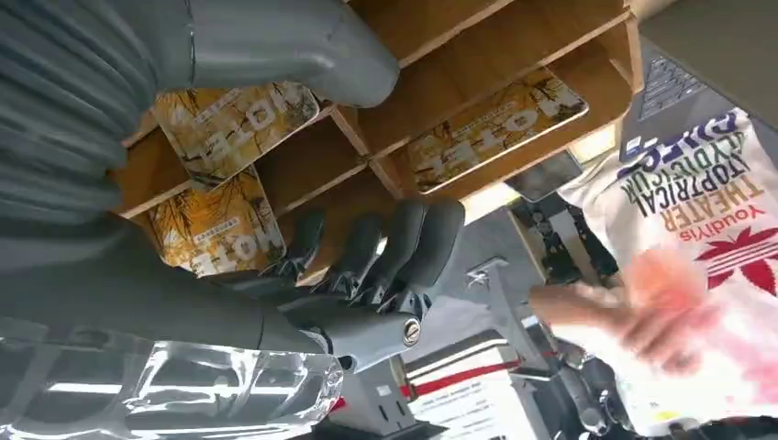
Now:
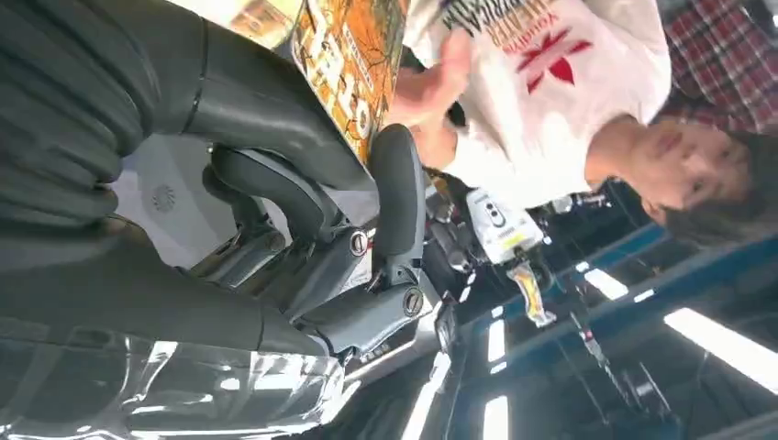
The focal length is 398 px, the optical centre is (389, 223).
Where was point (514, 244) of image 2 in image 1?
[670, 419]
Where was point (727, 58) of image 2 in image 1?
out of view
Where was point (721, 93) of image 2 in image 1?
out of view
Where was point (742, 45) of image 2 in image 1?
out of view
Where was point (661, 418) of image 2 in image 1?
out of view
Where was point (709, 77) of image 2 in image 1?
out of view
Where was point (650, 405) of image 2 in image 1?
out of view
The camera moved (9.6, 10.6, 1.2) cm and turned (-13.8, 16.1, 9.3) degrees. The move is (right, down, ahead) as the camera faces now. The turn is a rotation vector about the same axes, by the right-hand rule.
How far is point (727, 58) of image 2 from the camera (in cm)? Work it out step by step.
Match in image 1: out of view, so can't triangulate
Depth ≈ 175.9 cm
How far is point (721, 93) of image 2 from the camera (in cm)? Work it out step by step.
Match in image 1: out of view, so can't triangulate
Depth ≈ 179.0 cm
